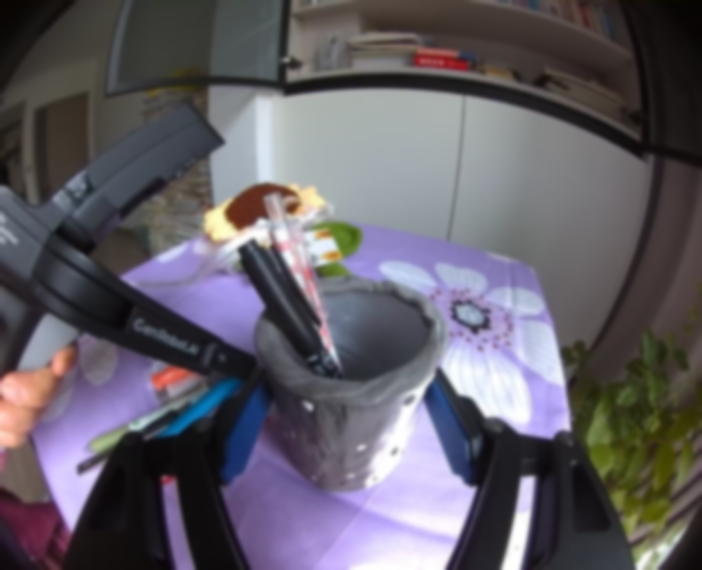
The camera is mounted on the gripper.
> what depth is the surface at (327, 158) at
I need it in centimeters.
Around 65.5 centimeters.
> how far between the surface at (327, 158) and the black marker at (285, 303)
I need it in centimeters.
Around 68.1 centimeters.
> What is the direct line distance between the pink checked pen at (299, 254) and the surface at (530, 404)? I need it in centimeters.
Around 20.3 centimeters.
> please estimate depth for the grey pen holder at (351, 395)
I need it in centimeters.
Around 7.1 centimeters.
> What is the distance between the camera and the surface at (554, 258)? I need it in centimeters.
Around 52.7 centimeters.
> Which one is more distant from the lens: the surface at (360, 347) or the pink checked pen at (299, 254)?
The surface at (360, 347).
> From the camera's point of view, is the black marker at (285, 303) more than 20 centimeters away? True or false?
False.
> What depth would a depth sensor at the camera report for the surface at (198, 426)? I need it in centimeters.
Around 7.0 centimeters.
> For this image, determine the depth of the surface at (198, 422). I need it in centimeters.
Around 7.2 centimeters.
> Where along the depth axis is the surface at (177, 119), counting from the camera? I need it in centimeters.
Around 7.3 centimeters.
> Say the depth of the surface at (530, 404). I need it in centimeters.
Around 16.8 centimeters.
